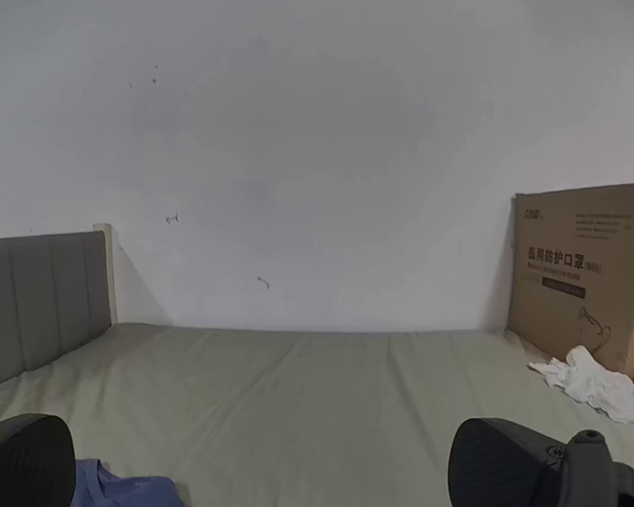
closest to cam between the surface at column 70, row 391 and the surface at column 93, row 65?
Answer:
The surface at column 70, row 391
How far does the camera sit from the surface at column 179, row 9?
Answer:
1052 millimeters
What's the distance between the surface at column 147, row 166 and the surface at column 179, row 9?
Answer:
679 millimeters
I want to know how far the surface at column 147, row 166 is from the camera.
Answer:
1110 millimeters
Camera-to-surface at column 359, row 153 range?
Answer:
1122 millimeters
